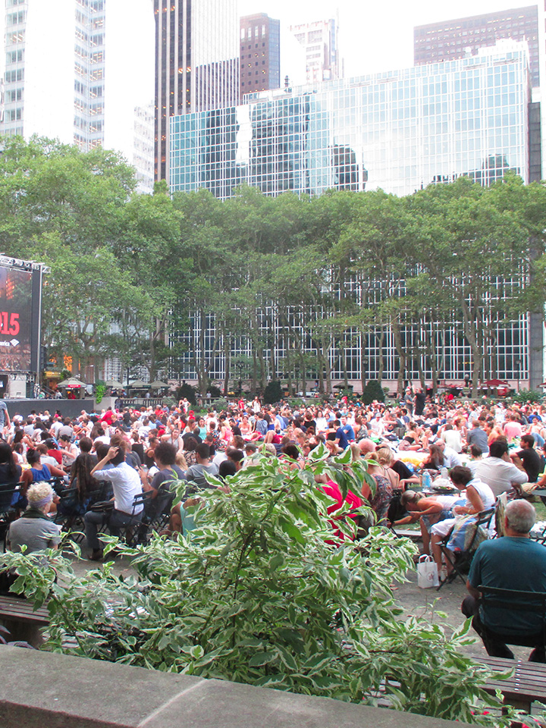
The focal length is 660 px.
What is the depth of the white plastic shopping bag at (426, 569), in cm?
677.0
